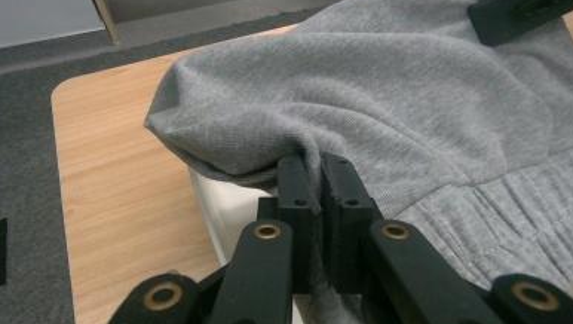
- est. distance the garment at (410, 95) to the spot at (481, 262): 8.0 cm.
- depth offset the spot at (46, 9) relative to the garment at (410, 95): 99.1 cm.
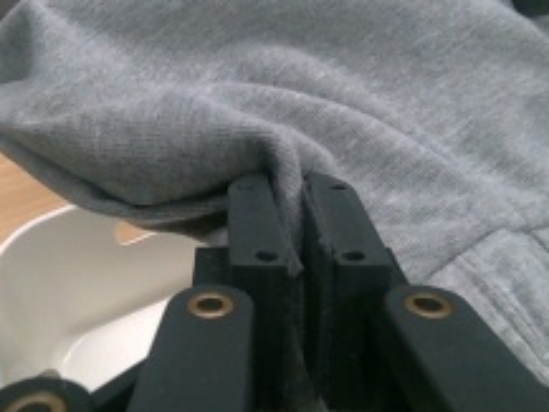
- est. distance the spot at (97, 29) to the spot at (441, 266): 9.8 cm.
- depth offset the spot at (269, 84) relative to the spot at (112, 165): 3.0 cm.
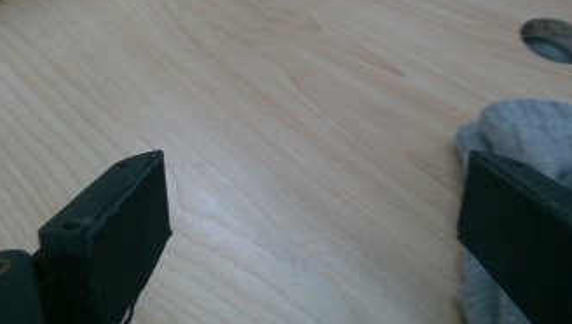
- est. distance the spot at (529, 190) to the spot at (278, 98): 17.9 cm.
- depth offset the grey cloth at (564, 164) relative to the spot at (560, 316): 8.6 cm.
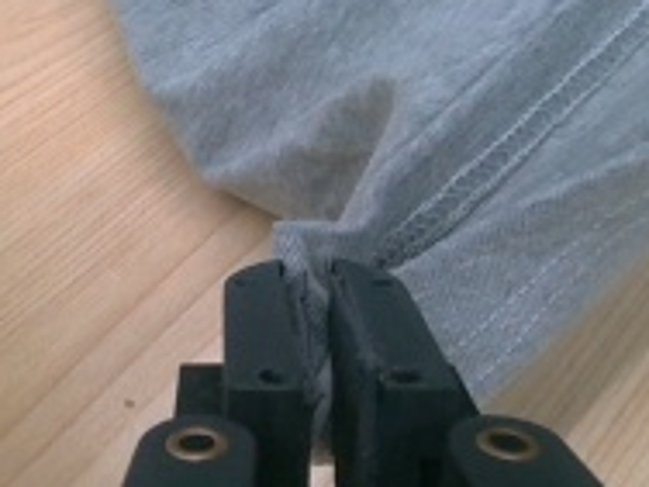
- est. distance the spot at (208, 360) to the spot at (595, 25): 10.8 cm.
